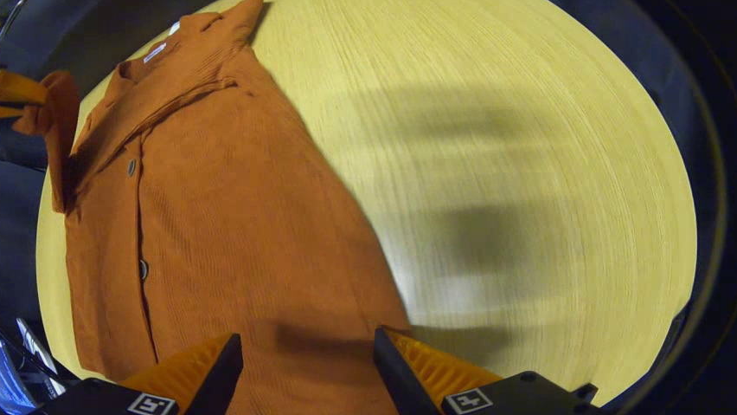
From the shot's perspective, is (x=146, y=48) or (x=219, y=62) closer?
(x=219, y=62)

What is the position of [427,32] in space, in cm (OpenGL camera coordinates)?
(6.5, 17.8, -20.4)

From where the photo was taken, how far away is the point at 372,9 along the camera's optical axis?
227 millimetres

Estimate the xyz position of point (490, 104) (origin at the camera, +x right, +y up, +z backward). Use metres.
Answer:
(0.092, 0.082, -0.175)

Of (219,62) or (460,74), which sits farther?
(219,62)

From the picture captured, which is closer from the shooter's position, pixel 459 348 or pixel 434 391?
pixel 434 391

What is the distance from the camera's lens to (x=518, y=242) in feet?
0.49

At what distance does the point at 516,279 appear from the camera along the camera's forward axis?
0.475 feet

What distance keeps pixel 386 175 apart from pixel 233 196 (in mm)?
112

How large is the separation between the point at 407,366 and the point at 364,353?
5.0 cm

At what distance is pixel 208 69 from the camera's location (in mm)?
217

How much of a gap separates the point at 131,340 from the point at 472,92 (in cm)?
39.6

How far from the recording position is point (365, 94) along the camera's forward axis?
0.20 metres

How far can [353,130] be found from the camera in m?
0.19

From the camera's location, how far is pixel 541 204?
0.15 m

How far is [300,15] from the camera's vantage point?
24.7cm

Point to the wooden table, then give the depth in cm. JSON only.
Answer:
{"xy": [530, 155], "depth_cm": 16.1}

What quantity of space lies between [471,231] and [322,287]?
9.7 centimetres
